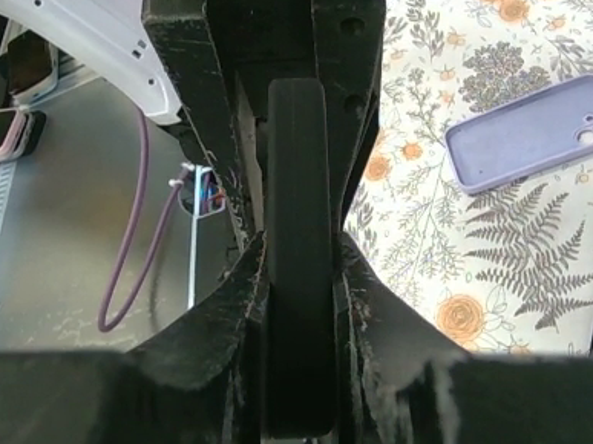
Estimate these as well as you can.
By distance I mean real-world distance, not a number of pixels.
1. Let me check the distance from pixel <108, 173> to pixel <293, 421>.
29.2 inches.
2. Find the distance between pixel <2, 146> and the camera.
34.0 inches.
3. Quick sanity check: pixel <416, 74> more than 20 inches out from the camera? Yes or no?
Yes.
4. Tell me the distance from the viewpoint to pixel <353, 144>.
8.4 inches.
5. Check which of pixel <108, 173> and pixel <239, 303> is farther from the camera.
Pixel <108, 173>.
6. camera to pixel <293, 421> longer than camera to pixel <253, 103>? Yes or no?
No.
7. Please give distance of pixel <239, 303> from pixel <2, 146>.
34.6 inches.
